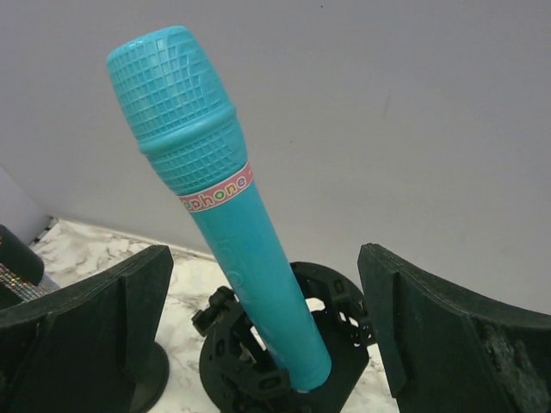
(1) Does the left half of the photo contain more or less of the microphone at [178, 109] than the right half?
Solution: More.
(2) Pulling the microphone to centre it in the picture: is the trailing edge its left or right side?
Solution: Left.
